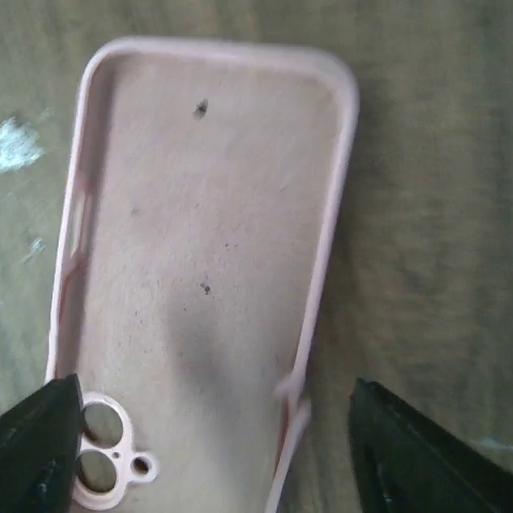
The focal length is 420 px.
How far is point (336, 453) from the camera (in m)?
0.14
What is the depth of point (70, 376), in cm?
9.0
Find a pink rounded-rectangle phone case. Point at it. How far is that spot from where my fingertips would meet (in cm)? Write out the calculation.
Where the fingertips would meet: pixel (221, 407), depth ≈ 9.5 cm
Pink rounded-rectangle phone case: pixel (211, 146), depth ≈ 12.6 cm
Forward = object depth - fingertip depth = 12.6 - 9.5 = 3.1 cm
Right of the fingertips ≈ -0.3 cm
Down from the fingertips ≈ -6.8 cm
Total distance = sqrt(forward^2 + right^2 + down^2) = sqrt(3.1^2 + (-0.3)^2 + (-6.8)^2) = 7.5 cm
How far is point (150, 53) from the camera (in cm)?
12.4
